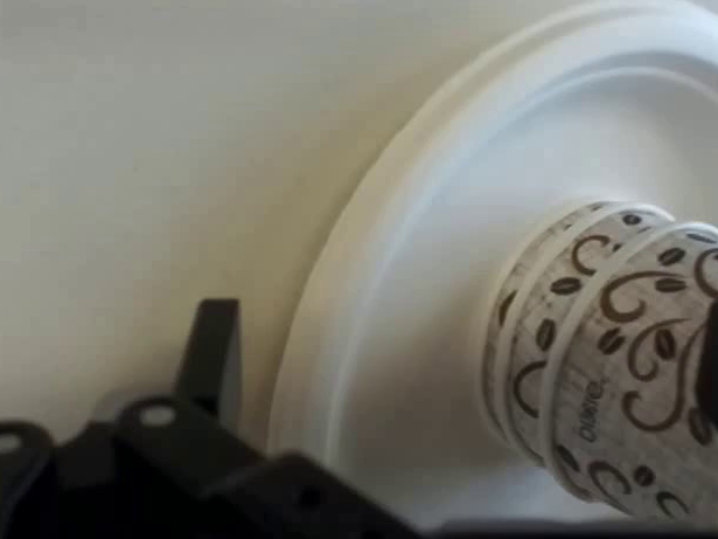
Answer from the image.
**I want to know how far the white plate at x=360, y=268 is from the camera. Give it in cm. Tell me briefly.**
Depth: 20.7 cm.

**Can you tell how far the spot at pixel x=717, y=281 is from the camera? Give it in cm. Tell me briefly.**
That's 22.3 cm.

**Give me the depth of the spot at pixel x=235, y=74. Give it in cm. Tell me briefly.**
Estimated at 19.3 cm.

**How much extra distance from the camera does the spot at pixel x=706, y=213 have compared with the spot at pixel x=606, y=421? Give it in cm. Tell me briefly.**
The spot at pixel x=706, y=213 is 7.4 cm farther back.

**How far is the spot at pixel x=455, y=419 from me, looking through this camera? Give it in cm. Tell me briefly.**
Its depth is about 26.4 cm.

